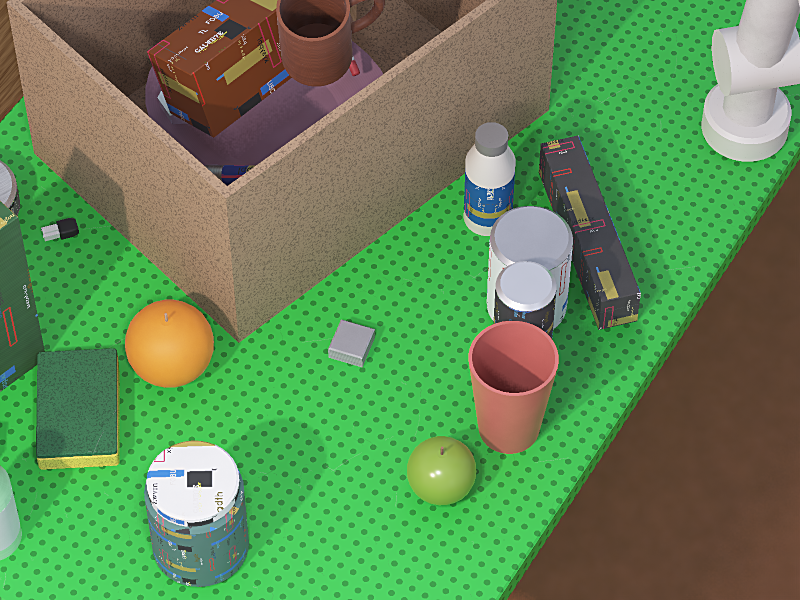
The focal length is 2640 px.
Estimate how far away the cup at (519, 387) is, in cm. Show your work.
True size ≈ 6.8 cm
Edge pixels: (472, 387), (551, 387)
Size in the image = 551 - 472 = 79 px
Depth = focal length × true size / size in the image = 2640 × 6.8 / 79 = 227.2 cm
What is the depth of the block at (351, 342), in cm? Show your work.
True size ≈ 3.8 cm
Edge pixels: (345, 362), (357, 324)
Size in the image = √((357 - 345)² + (362 - 324)²) = 40 px
Depth = focal length × true size / size in the image = 2640 × 3.8 / 40 = 250.8 cm
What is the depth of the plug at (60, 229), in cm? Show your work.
True size ≈ 3.3 cm
Edge pixels: (43, 234), (77, 225)
Size in the image = √((77 - 43)² + (234 - 225)²) = 35 px
Depth = focal length × true size / size in the image = 2640 × 3.3 / 35 = 248.9 cm
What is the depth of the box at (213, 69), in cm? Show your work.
True size ≈ 12.7 cm
Edge pixels: (167, 104), (276, 22)
Size in the image = √((276 - 167)² + (104 - 22)²) = 136 px
Depth = focal length × true size / size in the image = 2640 × 12.7 / 136 = 246.5 cm
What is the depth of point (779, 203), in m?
3.45
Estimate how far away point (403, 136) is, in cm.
239.0
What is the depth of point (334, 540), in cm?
229.6
